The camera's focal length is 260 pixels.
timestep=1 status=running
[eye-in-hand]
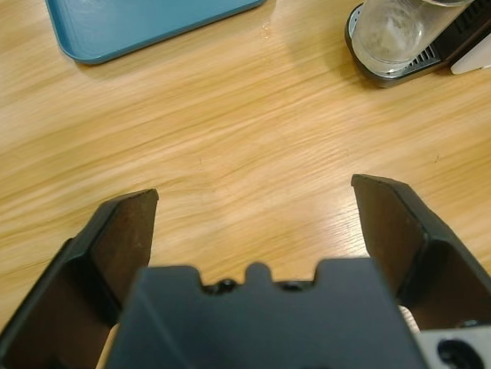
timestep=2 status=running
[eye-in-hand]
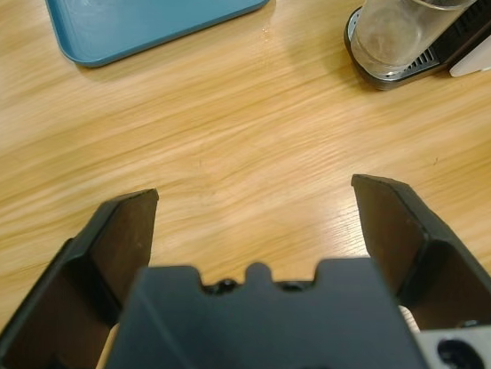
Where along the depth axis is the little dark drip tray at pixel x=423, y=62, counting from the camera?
25.9 cm
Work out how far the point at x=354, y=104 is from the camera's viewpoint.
28.0 cm
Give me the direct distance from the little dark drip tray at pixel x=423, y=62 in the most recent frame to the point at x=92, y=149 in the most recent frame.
33.8 cm
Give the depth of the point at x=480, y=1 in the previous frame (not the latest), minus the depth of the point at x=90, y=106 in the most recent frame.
-8.4 cm
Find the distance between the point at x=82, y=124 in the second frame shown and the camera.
28.2 cm
